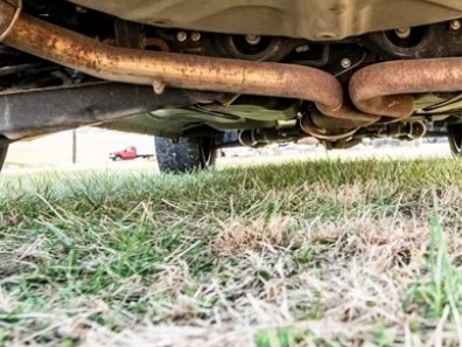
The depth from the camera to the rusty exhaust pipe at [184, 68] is one thousand thirty-three millimetres.
